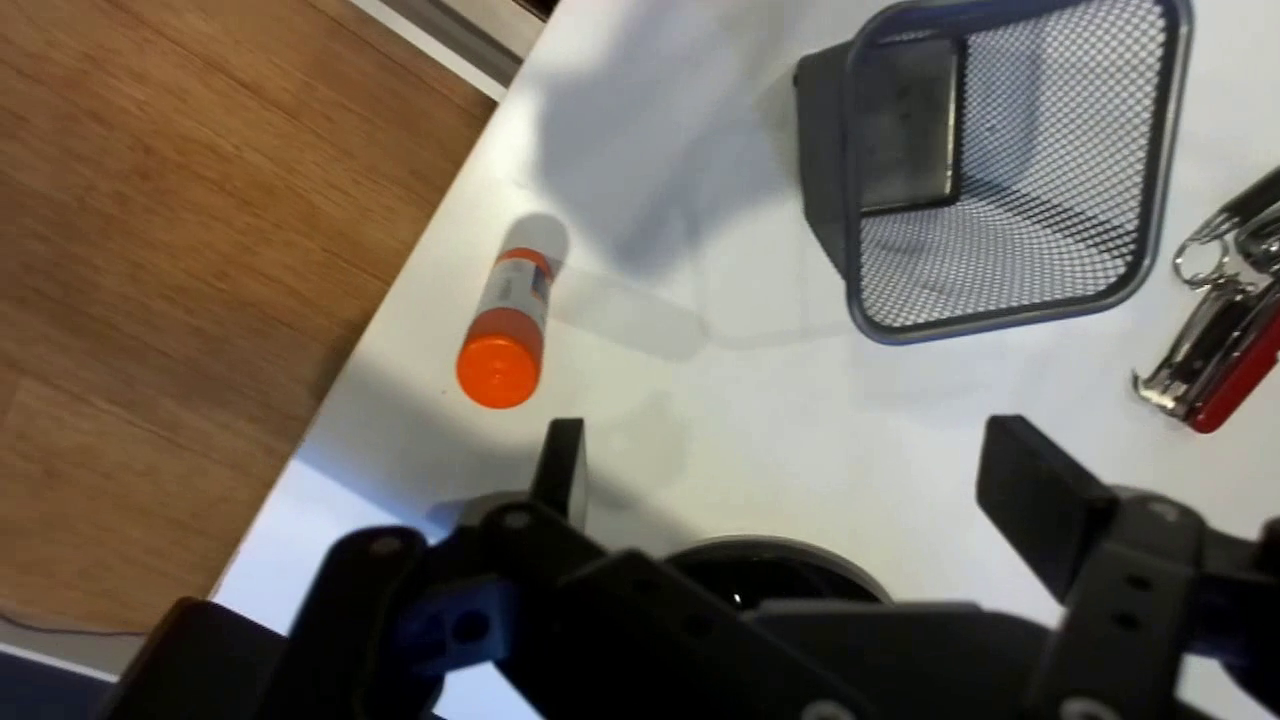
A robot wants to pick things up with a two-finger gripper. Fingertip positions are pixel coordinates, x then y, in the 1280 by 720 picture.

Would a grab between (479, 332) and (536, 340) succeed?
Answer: No

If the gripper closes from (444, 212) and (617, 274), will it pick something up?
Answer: No

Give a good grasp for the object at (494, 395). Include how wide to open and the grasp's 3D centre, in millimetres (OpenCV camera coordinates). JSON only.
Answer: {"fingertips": [[439, 319], [574, 352]], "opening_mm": 48, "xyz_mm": [-48, -10, 259]}

